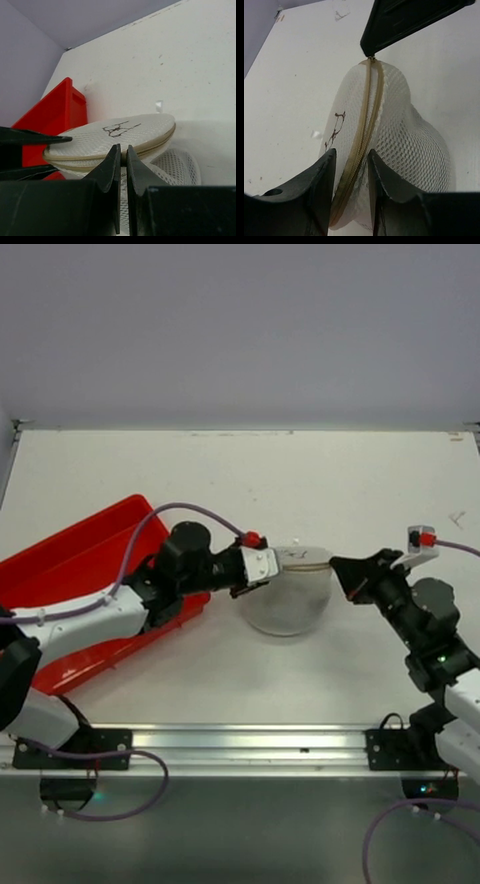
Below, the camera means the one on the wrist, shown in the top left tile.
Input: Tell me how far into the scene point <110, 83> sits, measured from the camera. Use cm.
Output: 53.2 centimetres
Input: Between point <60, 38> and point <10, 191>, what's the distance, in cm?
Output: 94.2 centimetres
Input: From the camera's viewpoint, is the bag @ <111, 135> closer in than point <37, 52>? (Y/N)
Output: Y
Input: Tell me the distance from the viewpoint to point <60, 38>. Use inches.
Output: 34.2 inches
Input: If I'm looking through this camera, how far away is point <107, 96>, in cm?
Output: 51.2 centimetres
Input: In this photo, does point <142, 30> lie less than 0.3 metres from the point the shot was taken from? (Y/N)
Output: N
